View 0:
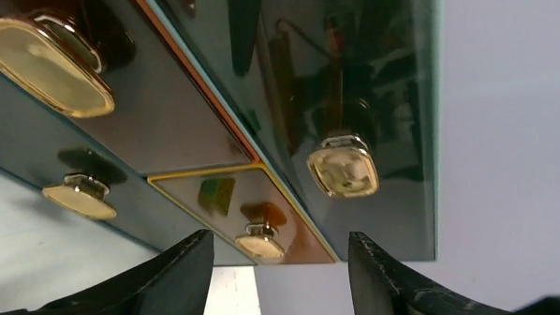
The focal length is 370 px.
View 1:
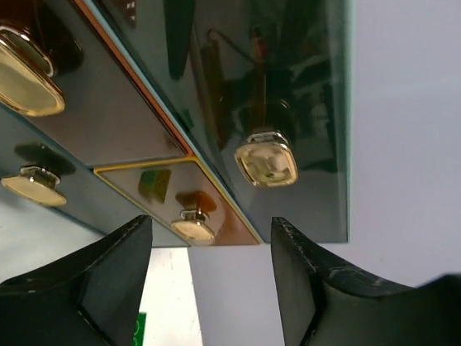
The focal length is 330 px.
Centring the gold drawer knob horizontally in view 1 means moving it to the right.
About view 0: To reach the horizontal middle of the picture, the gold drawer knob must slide right.
